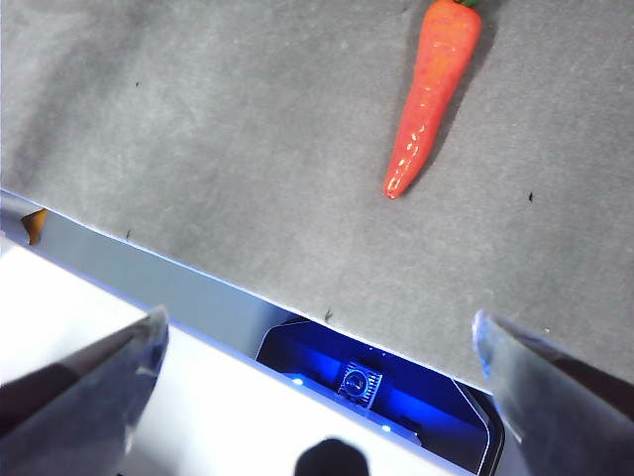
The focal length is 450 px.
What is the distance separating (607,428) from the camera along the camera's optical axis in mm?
82

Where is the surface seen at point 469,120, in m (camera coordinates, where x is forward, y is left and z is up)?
(0.322, -0.104, 0.084)

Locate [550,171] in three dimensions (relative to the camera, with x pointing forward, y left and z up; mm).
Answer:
(294, -148, 43)

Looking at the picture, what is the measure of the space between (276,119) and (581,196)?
241 mm

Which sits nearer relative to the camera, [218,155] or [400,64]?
[400,64]

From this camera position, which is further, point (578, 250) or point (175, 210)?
point (175, 210)

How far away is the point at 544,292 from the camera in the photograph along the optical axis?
0.28 meters

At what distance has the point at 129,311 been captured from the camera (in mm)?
411

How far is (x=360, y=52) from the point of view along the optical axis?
1.211 ft

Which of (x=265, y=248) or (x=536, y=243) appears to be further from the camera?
(x=265, y=248)

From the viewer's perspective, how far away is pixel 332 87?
37.3cm

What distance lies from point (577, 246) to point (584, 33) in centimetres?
14.7

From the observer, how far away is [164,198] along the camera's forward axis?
1.380ft

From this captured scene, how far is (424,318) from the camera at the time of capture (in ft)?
1.01

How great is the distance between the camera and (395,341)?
312 mm

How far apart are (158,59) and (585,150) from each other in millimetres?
402

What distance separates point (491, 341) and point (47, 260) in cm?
48.3
